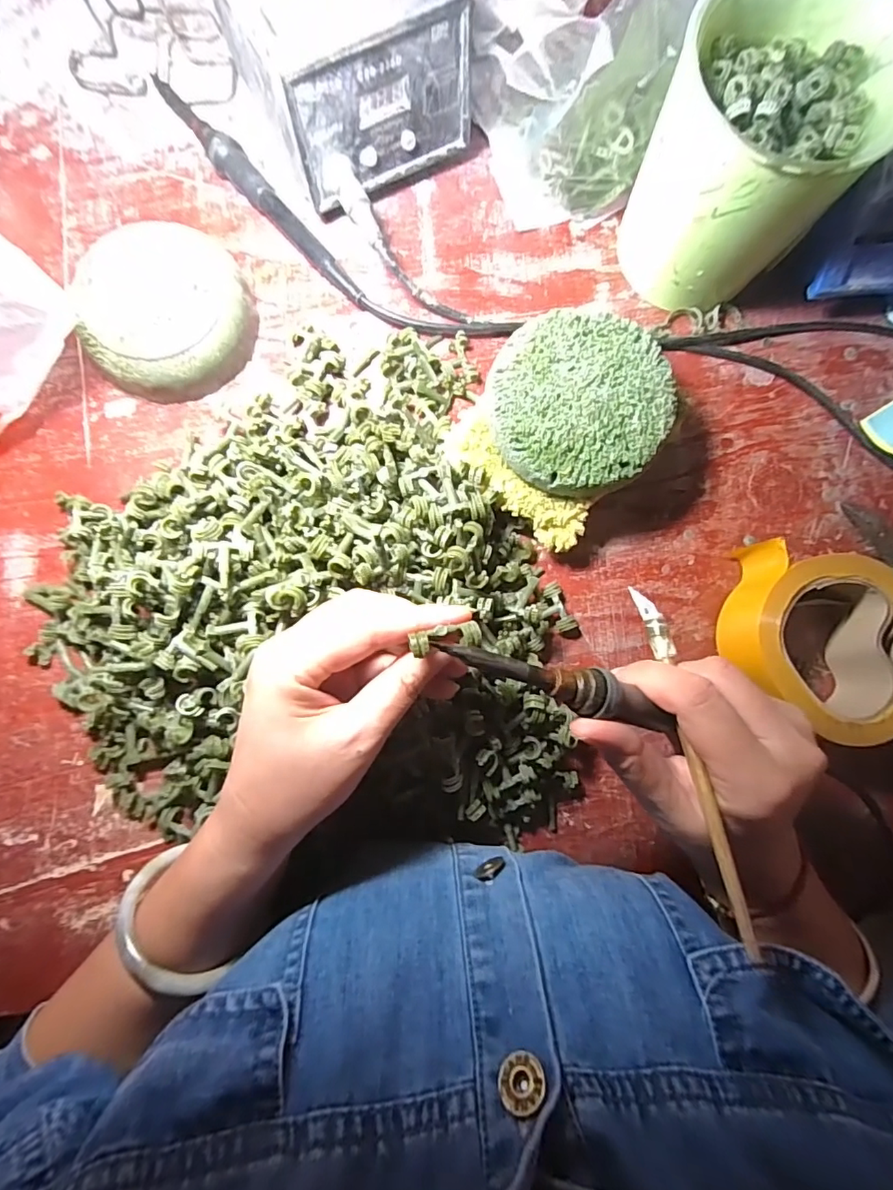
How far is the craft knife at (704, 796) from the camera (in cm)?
22.7
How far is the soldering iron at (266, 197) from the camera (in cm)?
34.6
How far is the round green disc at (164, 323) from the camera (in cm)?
32.6
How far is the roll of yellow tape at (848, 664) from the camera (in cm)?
31.4
